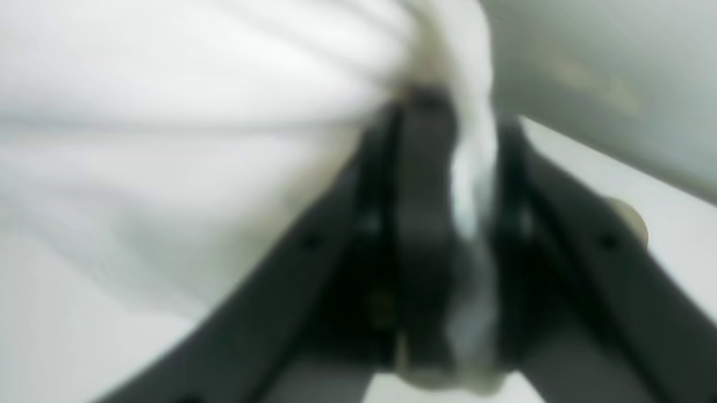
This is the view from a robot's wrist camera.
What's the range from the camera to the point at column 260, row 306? 7.6 centimetres
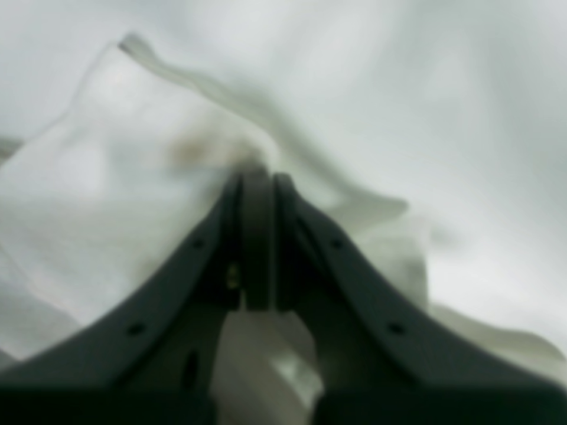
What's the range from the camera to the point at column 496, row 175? 11.6 centimetres
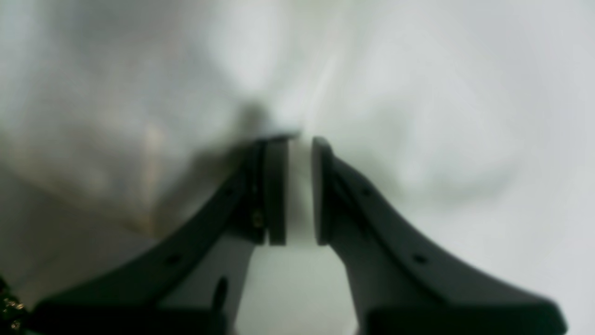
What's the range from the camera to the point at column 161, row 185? 12.9 centimetres
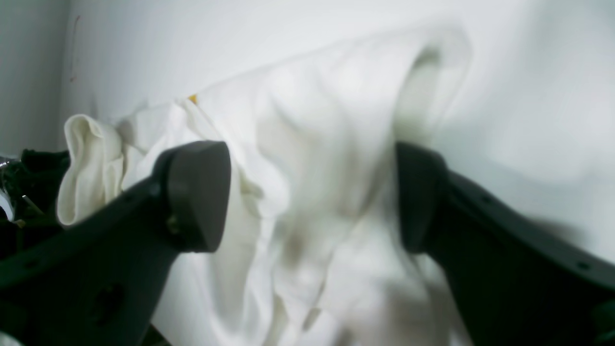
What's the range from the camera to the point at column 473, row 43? 10.6 centimetres
